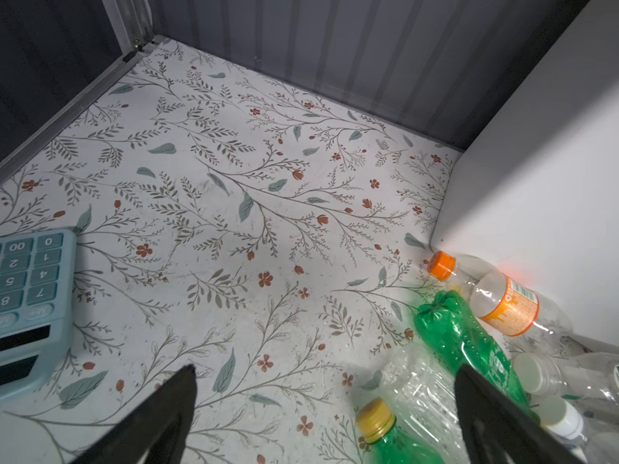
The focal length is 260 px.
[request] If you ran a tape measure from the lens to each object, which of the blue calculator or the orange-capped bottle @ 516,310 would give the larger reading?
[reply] The orange-capped bottle.
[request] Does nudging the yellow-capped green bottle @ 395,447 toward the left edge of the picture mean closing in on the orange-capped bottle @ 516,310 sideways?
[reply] No.
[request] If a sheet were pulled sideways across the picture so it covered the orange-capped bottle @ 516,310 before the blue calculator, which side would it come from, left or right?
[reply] Right.
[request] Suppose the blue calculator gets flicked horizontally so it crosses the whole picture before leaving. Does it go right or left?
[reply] Right.
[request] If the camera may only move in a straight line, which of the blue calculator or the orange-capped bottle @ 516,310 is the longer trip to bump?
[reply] The orange-capped bottle.
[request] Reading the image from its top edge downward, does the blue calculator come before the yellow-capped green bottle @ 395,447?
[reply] Yes.
